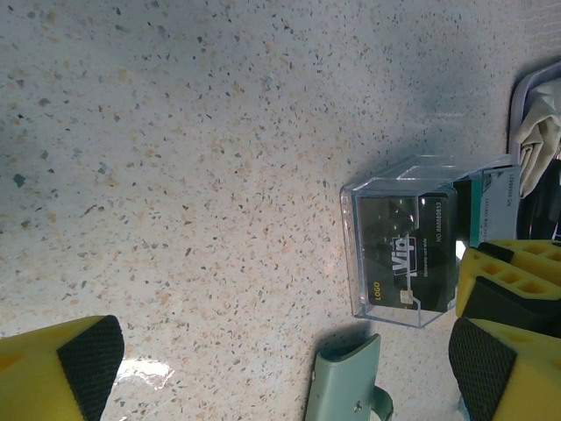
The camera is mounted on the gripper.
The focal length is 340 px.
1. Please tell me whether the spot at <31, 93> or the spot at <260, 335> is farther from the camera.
spot at <260, 335>
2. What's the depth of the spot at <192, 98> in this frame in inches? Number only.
6.1
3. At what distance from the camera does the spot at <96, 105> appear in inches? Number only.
5.1
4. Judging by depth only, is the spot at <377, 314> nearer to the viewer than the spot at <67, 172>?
no
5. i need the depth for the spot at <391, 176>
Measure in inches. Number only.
9.5
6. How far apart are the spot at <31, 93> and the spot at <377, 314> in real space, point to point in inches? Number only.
9.3
